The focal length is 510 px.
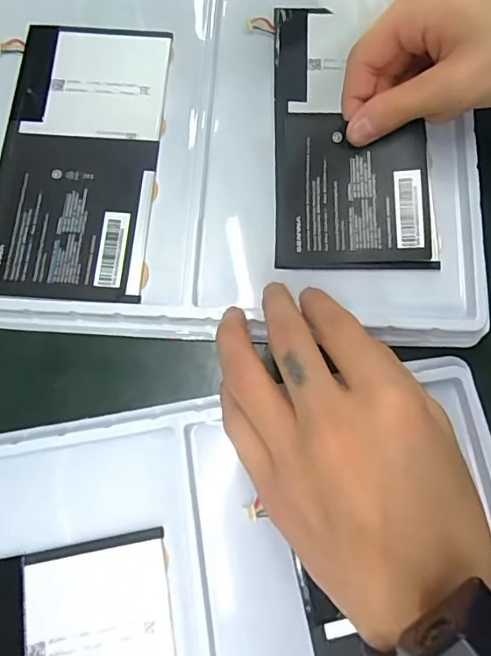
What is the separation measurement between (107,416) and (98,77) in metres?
0.203

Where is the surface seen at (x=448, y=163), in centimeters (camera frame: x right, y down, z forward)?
(12.1, -9.8, 28.9)

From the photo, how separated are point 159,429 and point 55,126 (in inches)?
7.32

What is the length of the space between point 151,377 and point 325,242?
12.5cm

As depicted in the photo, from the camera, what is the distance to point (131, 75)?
29.9 centimetres

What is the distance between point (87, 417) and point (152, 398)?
0.037 meters

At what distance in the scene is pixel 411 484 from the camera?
194 mm

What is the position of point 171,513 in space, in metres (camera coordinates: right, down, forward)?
(-0.038, 0.093, 0.282)

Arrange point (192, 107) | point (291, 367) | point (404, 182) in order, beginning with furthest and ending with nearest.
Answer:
point (192, 107)
point (404, 182)
point (291, 367)

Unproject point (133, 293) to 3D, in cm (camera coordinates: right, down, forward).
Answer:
(-6.1, -2.0, 28.2)

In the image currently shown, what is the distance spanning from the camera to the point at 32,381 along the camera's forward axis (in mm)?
301

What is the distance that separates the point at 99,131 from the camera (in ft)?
0.963

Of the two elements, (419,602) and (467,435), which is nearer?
(419,602)

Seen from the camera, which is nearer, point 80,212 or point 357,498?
point 357,498

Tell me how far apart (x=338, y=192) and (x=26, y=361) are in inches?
7.93

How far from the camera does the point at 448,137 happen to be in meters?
0.287

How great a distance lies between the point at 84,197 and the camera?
0.289 metres

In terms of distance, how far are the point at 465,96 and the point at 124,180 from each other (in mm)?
190

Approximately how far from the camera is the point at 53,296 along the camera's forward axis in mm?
282

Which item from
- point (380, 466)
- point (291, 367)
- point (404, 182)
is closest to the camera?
point (380, 466)

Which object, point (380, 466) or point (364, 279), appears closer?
point (380, 466)

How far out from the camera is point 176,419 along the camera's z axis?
0.919 feet

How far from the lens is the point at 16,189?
0.289 m
